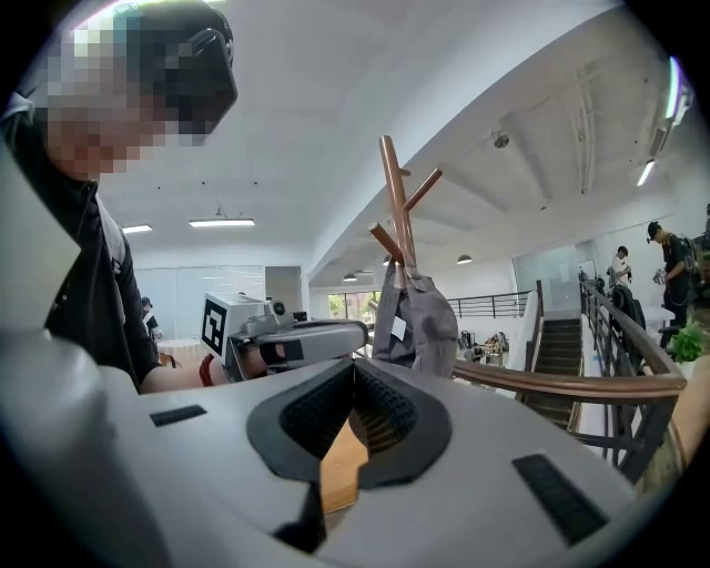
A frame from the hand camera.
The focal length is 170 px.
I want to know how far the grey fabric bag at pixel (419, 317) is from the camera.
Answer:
Roughly 8.0 in from the viewpoint.
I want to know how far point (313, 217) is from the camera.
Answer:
Roughly 149.1 in from the viewpoint.
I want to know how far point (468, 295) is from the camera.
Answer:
Roughly 240.7 in from the viewpoint.
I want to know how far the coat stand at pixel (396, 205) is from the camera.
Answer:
Roughly 11.6 in from the viewpoint.
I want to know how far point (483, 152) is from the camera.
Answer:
Roughly 80.6 in from the viewpoint.
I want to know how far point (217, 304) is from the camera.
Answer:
Roughly 6.4 in from the viewpoint.
